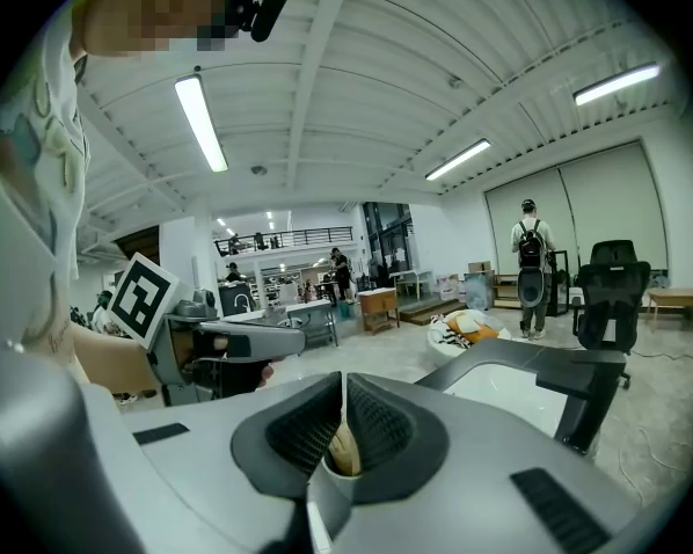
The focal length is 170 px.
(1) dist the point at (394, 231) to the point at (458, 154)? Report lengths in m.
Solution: 3.42 meters
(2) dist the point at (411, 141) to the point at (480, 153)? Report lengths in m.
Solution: 1.59 meters
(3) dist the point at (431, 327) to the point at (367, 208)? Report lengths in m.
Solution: 4.79 meters
